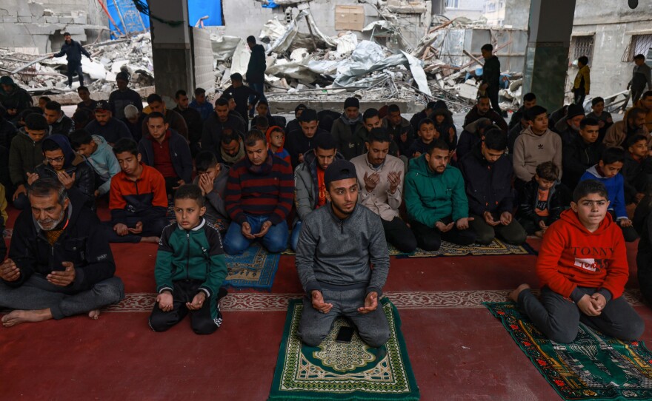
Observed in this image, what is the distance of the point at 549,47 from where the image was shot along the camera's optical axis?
8.95 metres

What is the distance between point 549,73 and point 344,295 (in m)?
7.63

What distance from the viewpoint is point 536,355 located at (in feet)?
9.70

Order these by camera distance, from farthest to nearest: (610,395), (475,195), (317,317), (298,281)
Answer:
(475,195)
(298,281)
(317,317)
(610,395)

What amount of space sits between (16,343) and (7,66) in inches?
641

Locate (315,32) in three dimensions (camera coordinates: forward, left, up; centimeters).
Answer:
(1916, 41, 639)

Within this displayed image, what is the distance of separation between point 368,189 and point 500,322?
1756 mm

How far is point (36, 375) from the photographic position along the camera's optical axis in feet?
9.12

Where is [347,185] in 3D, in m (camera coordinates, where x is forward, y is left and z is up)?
(3.00, -0.13, 0.09)

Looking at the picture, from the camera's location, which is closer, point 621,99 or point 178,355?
point 178,355

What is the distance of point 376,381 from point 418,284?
1.31 m

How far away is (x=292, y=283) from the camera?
394 cm

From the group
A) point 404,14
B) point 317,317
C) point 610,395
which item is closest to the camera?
point 610,395

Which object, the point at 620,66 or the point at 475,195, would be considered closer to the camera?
the point at 475,195

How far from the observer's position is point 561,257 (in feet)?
10.6

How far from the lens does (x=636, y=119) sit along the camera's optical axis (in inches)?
234

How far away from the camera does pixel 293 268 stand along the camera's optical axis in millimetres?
4223

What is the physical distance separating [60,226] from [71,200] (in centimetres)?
18

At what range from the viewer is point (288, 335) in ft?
10.3

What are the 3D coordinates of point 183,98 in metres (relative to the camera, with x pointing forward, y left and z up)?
(7.64, 2.16, 1.54)

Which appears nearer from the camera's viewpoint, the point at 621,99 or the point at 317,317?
the point at 317,317

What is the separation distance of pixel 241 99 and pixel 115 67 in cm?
1049

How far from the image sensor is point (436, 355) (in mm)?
2982
